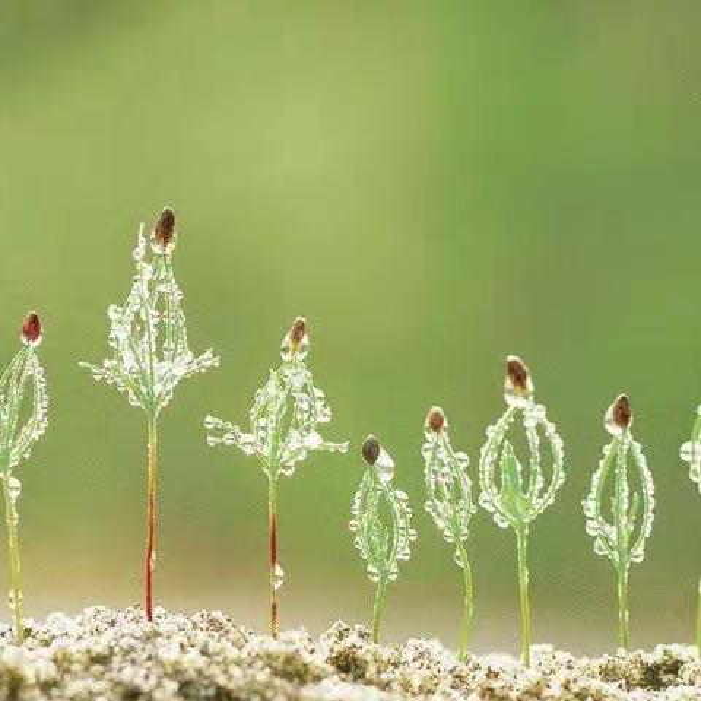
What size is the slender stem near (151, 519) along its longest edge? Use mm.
25
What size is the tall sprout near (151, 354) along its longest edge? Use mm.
50
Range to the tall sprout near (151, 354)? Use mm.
219
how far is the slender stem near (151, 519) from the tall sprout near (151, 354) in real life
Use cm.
2.0
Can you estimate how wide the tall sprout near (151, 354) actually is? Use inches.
0.7
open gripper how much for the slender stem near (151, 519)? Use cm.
0.1
